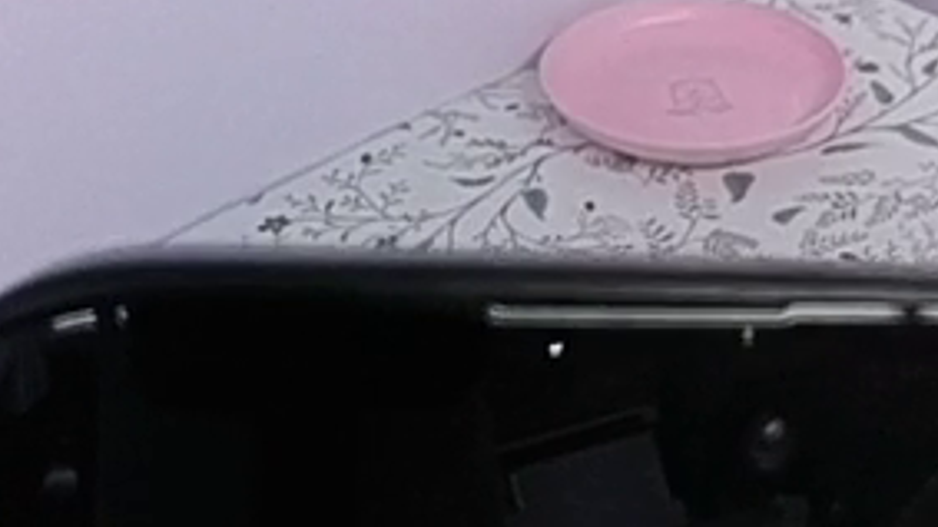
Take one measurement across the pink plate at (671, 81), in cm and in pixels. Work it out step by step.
True size ≈ 19.3 cm
Edges: (545, 82), (843, 82)
Apparent size = 843 − 545 = 298 px
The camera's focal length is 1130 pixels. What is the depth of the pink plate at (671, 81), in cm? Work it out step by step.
Depth = focal length × true size ÷ apparent size = 1130 × 19.3 ÷ 298 = 73.2 cm
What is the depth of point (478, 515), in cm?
5.4
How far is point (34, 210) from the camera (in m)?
0.61
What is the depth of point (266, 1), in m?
0.63
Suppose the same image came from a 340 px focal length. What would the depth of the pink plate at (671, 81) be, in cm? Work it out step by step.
Depth = focal length × true size ÷ apparent size = 340 × 19.3 ÷ 298 = 22.0 cm
